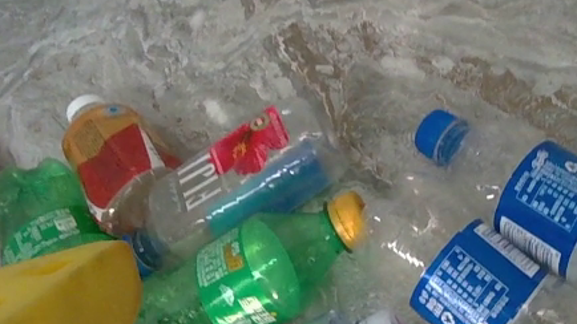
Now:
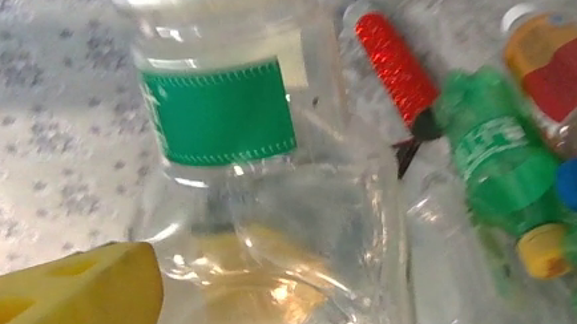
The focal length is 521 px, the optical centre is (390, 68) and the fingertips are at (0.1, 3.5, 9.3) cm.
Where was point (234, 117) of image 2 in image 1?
out of view
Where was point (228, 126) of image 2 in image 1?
out of view
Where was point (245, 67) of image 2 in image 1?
out of view
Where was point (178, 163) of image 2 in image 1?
out of view
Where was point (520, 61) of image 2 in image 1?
[75, 152]
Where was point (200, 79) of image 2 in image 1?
out of view
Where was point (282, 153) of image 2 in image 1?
out of view
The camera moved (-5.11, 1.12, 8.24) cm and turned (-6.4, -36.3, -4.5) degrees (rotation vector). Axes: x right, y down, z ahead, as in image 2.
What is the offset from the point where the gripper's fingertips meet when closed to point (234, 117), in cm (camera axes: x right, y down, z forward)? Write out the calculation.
In image 1: out of view, so can't triangulate
Depth by eye ≈ 9.4 cm
Right of the camera = (x − centre x) × depth ÷ focal length = (234 − 390) × 9.4 ÷ 521 = -2.8 cm
Down from the camera = (y − centre y) × depth ÷ focal length = (117 − 68) × 9.4 ÷ 521 = 0.9 cm
From the fingertips = (right, down, depth) − fingertips = (-2.8, 0.9, 9.4) − (0.1, 3.5, 9.3) = (-2.9, -2.6, 0.1) cm
Is that point where the fingertips would close? no
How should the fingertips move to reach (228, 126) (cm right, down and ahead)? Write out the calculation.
In image 1: out of view, so can't triangulate
Depth by eye ≈ 9.4 cm
Right of the camera = (x − centre x) × depth ÷ focal length = (228 − 390) × 9.4 ÷ 521 = -2.9 cm
Down from the camera = (y − centre y) × depth ÷ focal length = (126 − 68) × 9.4 ÷ 521 = 1.0 cm
From the fingertips = (right, down, depth) − fingertips = (-2.9, 1.0, 9.4) − (0.1, 3.5, 9.3) = (-3.0, -2.5, 0.1) cm
Is that point where the fingertips would close? no
